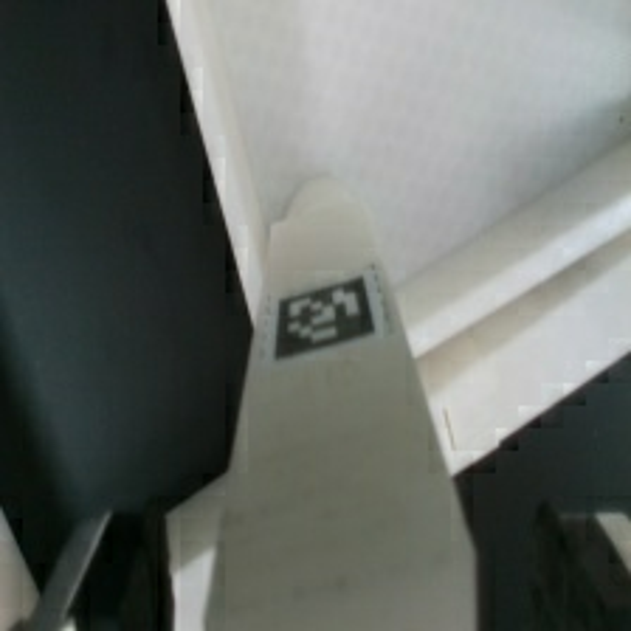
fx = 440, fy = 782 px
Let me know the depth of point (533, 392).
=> 159 millimeters
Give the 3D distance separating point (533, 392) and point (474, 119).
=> 60 millimeters
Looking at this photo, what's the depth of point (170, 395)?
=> 188 millimeters
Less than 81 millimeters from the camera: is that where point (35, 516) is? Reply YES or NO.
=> NO
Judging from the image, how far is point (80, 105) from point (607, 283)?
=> 190 millimeters
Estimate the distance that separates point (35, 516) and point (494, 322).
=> 199 millimeters
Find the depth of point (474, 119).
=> 166 millimeters
